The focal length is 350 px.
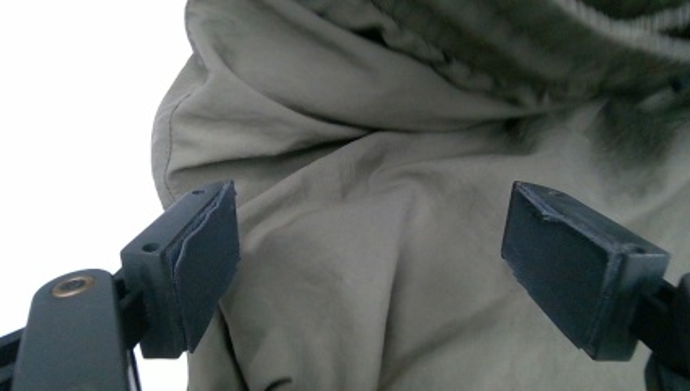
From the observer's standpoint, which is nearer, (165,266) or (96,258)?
(165,266)

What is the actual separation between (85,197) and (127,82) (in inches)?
2.67

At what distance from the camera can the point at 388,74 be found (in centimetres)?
15.1

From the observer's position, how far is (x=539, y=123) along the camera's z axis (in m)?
0.171

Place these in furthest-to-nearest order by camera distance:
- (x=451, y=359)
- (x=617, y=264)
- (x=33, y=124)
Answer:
(x=33, y=124), (x=451, y=359), (x=617, y=264)

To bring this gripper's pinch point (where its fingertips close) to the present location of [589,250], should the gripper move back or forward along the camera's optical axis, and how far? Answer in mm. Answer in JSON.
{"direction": "back", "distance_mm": 47}

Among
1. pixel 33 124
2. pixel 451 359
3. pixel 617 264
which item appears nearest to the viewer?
pixel 617 264

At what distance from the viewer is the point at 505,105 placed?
0.527 feet

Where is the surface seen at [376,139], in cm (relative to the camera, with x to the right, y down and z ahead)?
(1.4, -2.5, 15.5)

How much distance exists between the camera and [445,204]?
0.148 meters

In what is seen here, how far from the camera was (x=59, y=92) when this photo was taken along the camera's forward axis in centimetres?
18.1

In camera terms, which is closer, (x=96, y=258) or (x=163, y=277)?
(x=163, y=277)

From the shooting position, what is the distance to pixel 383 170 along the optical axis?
15.5 centimetres

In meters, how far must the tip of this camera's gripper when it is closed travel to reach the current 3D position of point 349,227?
0.021

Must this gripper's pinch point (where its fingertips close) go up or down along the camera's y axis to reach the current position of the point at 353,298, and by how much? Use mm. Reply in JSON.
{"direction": "down", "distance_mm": 26}

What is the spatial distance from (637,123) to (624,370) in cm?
12.0

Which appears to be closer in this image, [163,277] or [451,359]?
[163,277]

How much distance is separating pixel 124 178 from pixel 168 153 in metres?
0.047

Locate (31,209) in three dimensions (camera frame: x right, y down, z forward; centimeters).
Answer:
(-13.7, 0.6, 15.3)

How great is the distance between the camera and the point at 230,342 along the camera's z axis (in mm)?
118

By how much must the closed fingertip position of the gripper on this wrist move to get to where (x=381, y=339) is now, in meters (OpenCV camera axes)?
(0.002, 0.040, 0.002)

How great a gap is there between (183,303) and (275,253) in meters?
0.060

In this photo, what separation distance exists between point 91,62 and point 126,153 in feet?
0.215

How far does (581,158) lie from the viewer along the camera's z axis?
0.165m

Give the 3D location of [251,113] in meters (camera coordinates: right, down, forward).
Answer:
(-0.037, -0.033, 0.139)

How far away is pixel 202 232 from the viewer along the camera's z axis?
7.7cm

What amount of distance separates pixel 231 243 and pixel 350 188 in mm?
63
